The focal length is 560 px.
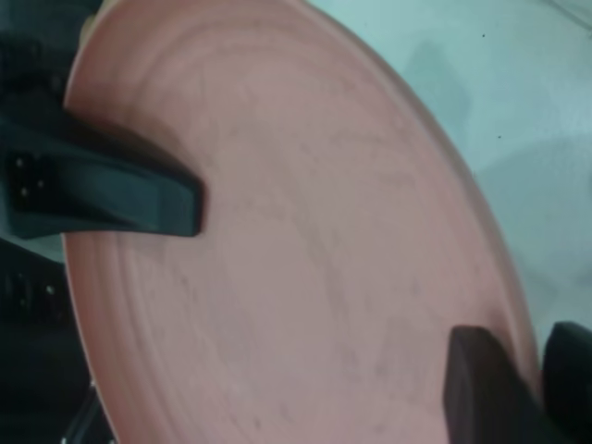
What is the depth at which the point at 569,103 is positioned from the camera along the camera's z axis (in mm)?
283

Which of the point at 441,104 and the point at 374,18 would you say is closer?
the point at 441,104

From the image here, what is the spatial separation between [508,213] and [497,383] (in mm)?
220

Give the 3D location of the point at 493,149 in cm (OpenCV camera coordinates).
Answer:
(11.2, -4.3, 31.3)

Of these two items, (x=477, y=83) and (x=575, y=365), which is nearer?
(x=575, y=365)

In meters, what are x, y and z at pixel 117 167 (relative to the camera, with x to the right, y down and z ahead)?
(-0.066, -0.022, 0.215)

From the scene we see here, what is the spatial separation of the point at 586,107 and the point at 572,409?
20.6cm

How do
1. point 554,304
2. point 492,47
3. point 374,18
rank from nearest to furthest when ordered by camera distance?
point 554,304 → point 492,47 → point 374,18

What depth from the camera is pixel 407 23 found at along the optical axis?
384mm

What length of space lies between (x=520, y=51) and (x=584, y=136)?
0.215ft

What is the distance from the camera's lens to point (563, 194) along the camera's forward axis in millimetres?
278

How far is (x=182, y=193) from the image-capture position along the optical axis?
0.214 meters

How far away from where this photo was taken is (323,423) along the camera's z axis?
19.7 centimetres

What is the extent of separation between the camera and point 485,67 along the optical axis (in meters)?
0.327

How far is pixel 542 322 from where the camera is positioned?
27.7 cm

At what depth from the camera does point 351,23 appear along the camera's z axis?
1.421 ft

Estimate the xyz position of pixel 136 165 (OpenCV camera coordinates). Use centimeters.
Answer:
(-5.8, -2.3, 21.4)

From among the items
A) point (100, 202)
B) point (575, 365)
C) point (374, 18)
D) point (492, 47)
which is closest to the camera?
point (575, 365)

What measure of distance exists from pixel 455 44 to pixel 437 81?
0.078ft

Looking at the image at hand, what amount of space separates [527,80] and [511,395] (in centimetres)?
25.2

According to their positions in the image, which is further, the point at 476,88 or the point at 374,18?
the point at 374,18

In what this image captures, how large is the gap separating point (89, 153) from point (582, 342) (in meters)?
0.175

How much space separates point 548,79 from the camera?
294 millimetres
